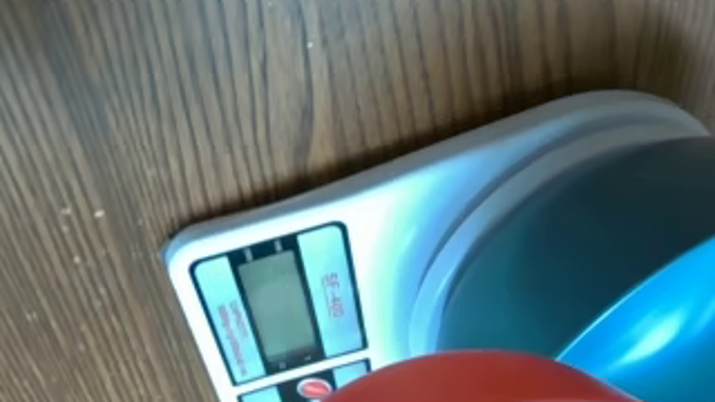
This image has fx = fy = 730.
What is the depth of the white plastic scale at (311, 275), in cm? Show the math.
True size ≈ 17.6 cm
Opposite edges: (204, 360), (607, 91)
Size in the image = √((607 - 204)² + (360 - 91)²) = 485 px
Distance from the camera = focal length × true size / size in the image = 730 × 17.6 / 485 = 26.5 cm
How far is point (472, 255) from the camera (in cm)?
24.7
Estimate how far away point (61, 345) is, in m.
0.27
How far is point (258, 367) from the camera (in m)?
0.28
